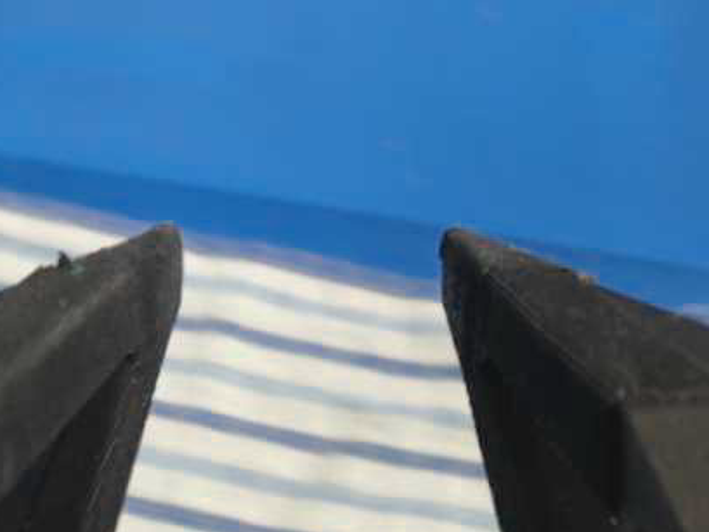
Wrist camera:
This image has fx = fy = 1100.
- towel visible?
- Yes.
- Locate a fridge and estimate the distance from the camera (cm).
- I don't see the fridge anywhere in the frame.
